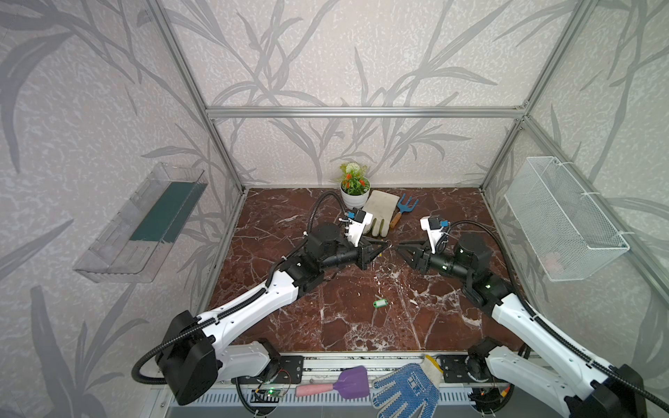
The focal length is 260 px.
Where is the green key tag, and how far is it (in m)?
(378, 303), 0.880 m
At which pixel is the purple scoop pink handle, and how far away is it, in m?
(353, 382), 0.726 m
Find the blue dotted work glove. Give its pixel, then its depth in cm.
(419, 383), 72.4 cm
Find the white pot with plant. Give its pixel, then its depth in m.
(355, 185), 1.028 m
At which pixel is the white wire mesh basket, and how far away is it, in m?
(563, 242), 0.795 m
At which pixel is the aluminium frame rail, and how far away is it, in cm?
(211, 111), 95.9 cm
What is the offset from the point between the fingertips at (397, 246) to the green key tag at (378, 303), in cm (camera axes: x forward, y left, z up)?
15.9, 3.5, -22.0
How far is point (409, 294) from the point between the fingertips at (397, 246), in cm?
28.0
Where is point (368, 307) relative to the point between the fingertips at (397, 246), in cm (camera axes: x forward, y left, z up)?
15.4, 7.2, -23.3
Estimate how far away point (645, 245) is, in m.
0.598
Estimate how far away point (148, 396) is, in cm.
71.6
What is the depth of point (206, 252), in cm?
100.9
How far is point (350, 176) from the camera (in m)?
1.010
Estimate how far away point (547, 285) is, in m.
0.892
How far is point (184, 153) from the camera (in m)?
0.885
